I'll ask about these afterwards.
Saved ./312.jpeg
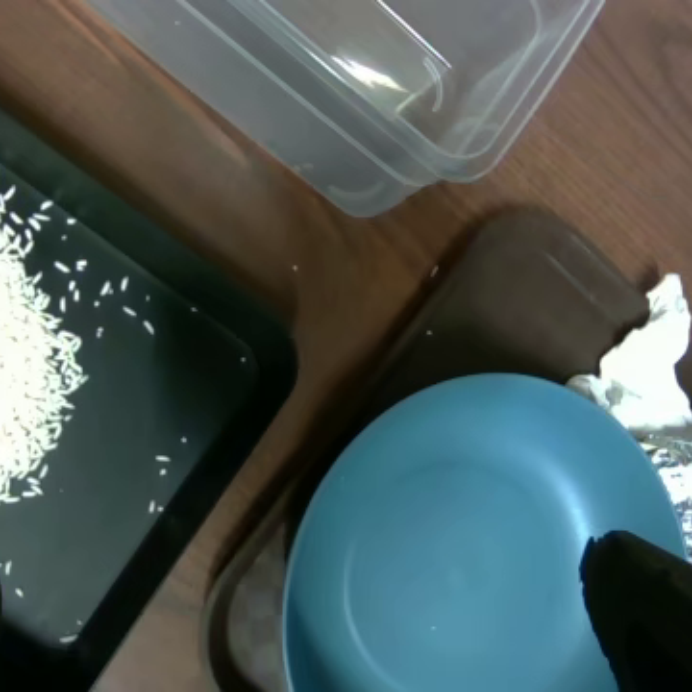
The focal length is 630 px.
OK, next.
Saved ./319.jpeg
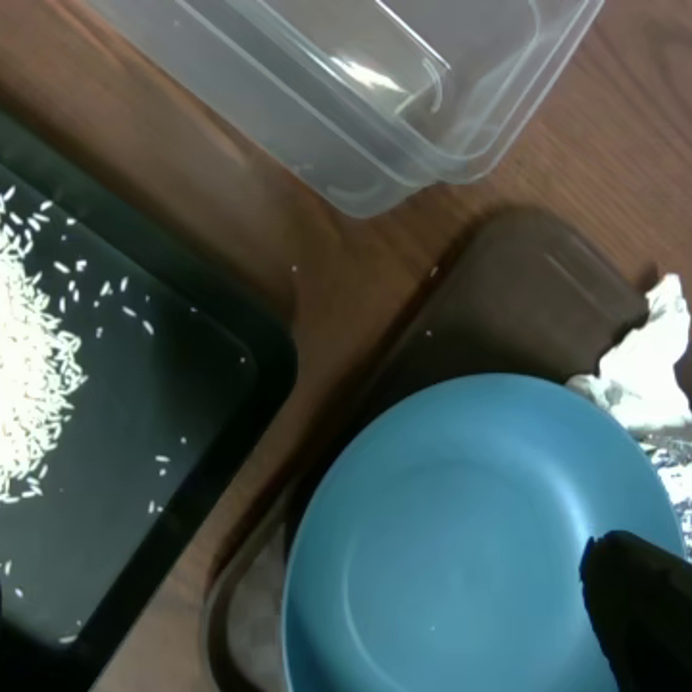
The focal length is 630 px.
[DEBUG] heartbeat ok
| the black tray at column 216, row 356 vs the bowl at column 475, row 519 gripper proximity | The black tray. |
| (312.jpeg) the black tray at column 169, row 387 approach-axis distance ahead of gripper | 179 millimetres. |
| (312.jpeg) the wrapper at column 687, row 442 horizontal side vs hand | Right. |
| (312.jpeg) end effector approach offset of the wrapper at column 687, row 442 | 197 millimetres. |
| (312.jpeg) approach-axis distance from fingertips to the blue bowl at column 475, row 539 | 171 millimetres. |
